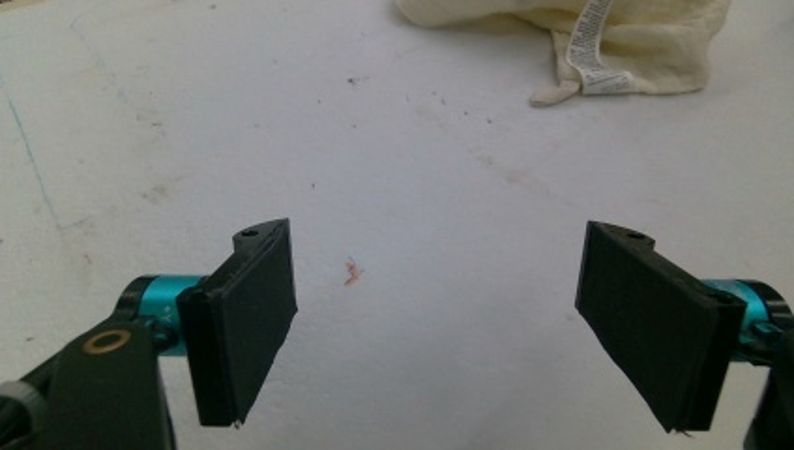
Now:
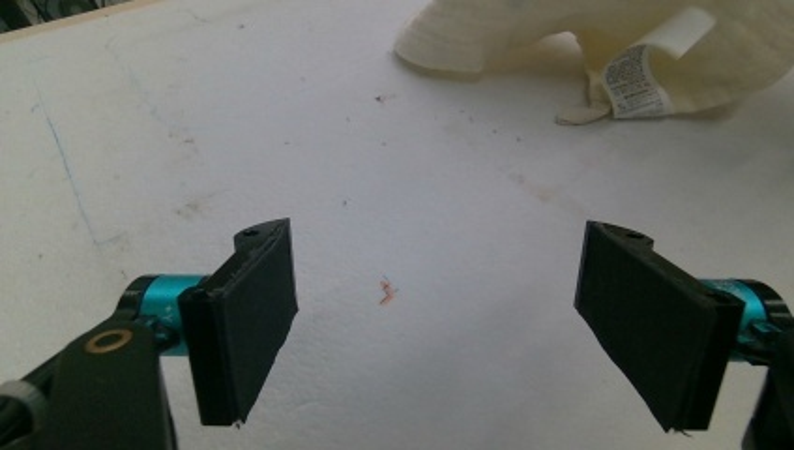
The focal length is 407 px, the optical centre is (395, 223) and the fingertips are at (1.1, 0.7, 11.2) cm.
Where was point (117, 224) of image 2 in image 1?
[81, 208]
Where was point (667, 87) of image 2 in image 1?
[629, 69]
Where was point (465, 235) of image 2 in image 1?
[432, 217]
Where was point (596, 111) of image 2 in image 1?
[566, 89]
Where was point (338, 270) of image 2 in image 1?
[304, 252]
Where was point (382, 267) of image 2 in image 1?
[349, 248]
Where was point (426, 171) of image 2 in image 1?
[395, 153]
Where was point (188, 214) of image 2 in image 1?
[154, 198]
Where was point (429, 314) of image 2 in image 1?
[394, 294]
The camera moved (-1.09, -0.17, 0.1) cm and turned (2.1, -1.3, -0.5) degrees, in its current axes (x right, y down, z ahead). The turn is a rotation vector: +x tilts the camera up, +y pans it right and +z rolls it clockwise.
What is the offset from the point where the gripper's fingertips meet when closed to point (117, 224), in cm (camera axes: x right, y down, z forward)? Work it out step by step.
Same point in image 1: (81, 208)
Lens distortion: small
Without the rotation = (81, 208) rotated by (-2.1, 1.3, 0.5) degrees = (96, 220)
Shift in x = 96 − 117 = -21 px
Pixels from centre = 96 − 395 = -299 px
Depth = (focal length × move right − pixels from centre × move ahead) / shift = (407 × (-1.09) − (-299) × 0.1) / (-21) = (-443.63 − (-29.9)) / (-21) = -413.73 / (-21) = 19.7 cm
Right of the camera ≈ -13.6 cm
Down from the camera ≈ 0.0 cm
Offset = (right, down, depth) − fingertips = (-13.6, 0.0, 19.7) − (1.1, 0.7, 11.2) = (-14.7, -0.7, 8.5) cm
Is that point where the fingertips would close? no
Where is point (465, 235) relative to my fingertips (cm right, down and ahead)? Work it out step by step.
Same point in image 1: (432, 217)
Lens distortion: small
Without the rotation = (432, 217) rotated by (-2.1, 1.3, 0.5) degrees = (441, 232)
Shift in x = 441 − 465 = -24 px
Pixels from centre = 441 − 395 = 46 px
Depth = (focal length × move right − pixels from centre × move ahead) / shift = (407 × (-1.09) − 46 × 0.1) / (-24) = (-443.63 − 4.6) / (-24) = -448.23 / (-24) = 18.7 cm
Right of the camera = (x − centre x) × depth / focal length = (465 − 395) × 18.7 / 407 = 3.2 cm
Down from the camera = (y − centre y) × depth / focal length = (235 − 223) × 18.7 / 407 = 0.6 cm
Offset = (right, down, depth) − fingertips = (3.2, 0.6, 18.7) − (1.1, 0.7, 11.2) = (2.1, -0.1, 7.5) cm
Is that point where the fingertips would close? no
